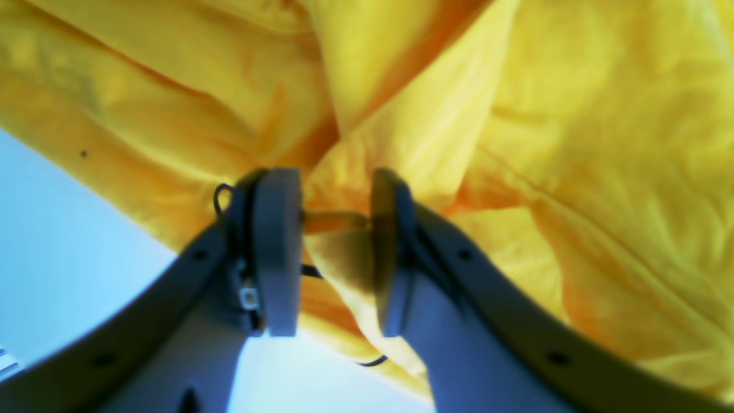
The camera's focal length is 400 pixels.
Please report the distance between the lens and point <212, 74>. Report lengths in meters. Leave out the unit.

0.148

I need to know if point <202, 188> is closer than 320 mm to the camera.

Yep

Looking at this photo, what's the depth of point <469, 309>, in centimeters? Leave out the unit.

7.0

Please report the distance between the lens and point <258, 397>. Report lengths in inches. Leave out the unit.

6.8

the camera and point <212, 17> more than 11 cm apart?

Yep

